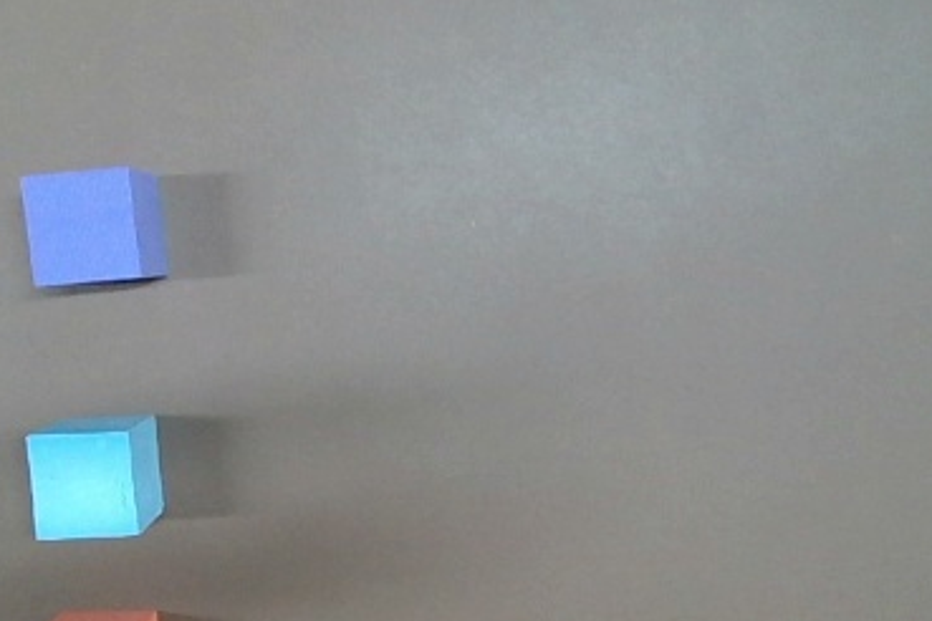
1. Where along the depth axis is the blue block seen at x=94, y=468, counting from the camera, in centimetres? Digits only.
53.0
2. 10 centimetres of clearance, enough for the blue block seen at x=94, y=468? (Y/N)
Y
